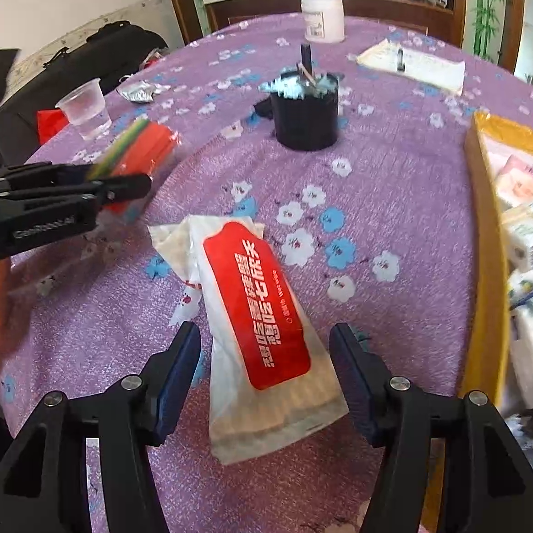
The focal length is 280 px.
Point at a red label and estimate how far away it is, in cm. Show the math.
Position in the image: (253, 288)
Edges: (227, 312), (289, 291)
Span in the image = sqrt((289 - 227)^2 + (312 - 291)^2) = 65 px
Actual span ≈ 3.4 cm
Depth = focal length * actual span / span in the image = 280 * 3.4 / 65 = 14.6 cm
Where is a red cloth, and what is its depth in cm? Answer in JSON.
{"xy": [52, 120], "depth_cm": 73.1}
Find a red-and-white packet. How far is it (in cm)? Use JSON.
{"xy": [273, 385], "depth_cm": 12.3}
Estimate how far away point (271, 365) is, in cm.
12.6
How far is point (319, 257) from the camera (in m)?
0.168
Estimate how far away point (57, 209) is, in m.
0.110
